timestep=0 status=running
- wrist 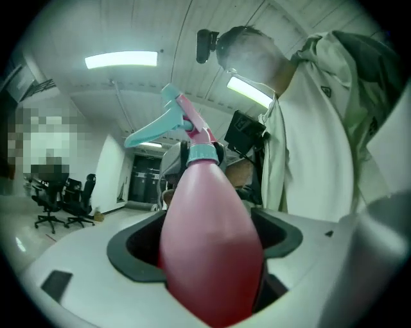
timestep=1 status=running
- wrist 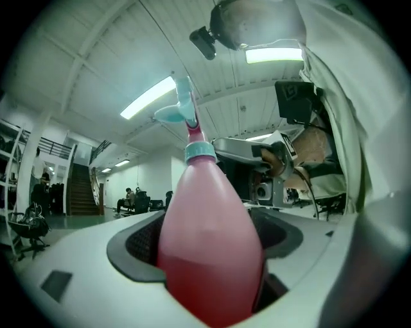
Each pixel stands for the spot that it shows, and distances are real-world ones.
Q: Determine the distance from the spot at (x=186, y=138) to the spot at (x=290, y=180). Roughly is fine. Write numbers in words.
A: two hundred ninety-two centimetres
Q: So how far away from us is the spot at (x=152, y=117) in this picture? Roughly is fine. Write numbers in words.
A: one hundred eighty-three centimetres
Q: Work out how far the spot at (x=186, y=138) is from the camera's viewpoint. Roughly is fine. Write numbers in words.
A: two hundred eighty-five centimetres
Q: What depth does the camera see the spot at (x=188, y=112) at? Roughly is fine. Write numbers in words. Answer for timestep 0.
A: eleven centimetres
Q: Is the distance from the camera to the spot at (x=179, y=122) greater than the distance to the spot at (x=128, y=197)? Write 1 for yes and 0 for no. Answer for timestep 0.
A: 0
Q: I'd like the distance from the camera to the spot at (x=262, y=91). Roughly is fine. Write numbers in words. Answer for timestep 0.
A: ninety-seven centimetres
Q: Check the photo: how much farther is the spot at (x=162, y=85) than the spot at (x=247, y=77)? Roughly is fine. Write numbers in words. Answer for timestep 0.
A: twenty-six centimetres
